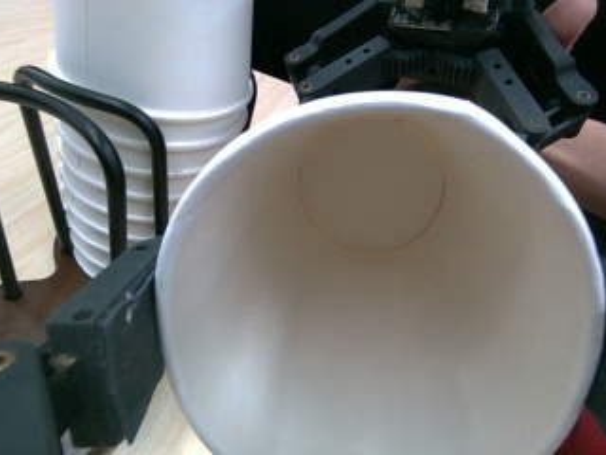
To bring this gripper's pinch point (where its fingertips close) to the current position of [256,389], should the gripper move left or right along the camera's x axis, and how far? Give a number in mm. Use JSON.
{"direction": "left", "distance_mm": 23}

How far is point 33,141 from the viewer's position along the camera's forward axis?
0.189 meters

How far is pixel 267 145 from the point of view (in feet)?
0.219

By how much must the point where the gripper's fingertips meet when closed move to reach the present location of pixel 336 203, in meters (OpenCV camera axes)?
(-0.001, -0.015, 0.029)

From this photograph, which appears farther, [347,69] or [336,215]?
[347,69]

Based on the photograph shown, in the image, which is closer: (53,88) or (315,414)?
(315,414)

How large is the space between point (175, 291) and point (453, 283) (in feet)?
0.236

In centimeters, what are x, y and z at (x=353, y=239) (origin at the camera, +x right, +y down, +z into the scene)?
(1.8, 0.4, 14.9)

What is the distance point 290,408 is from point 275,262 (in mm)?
40

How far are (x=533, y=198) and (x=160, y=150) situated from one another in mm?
140

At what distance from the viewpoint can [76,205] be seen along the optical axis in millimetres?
204

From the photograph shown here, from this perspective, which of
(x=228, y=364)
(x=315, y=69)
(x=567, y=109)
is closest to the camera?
(x=228, y=364)

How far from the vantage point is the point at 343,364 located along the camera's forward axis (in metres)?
0.107

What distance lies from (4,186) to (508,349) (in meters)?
0.319

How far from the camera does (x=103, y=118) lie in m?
0.164

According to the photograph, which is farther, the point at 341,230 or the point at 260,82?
the point at 260,82

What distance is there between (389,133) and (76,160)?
0.143 meters

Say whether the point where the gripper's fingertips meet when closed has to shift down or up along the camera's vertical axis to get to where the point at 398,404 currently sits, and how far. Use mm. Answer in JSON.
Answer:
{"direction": "down", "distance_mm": 34}

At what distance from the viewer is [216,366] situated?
3.41 inches

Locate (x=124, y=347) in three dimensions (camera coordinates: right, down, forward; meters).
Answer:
(-0.029, 0.019, 0.067)

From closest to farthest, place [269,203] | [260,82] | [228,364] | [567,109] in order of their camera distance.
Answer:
[228,364], [269,203], [567,109], [260,82]

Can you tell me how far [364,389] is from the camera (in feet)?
0.326

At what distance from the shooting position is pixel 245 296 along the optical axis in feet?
0.324

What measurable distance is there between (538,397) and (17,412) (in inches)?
3.23

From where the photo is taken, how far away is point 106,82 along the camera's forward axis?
6.18 inches

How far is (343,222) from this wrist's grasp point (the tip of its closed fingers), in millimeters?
34

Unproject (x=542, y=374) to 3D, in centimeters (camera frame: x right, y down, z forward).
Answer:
(4.4, 2.7, 7.5)
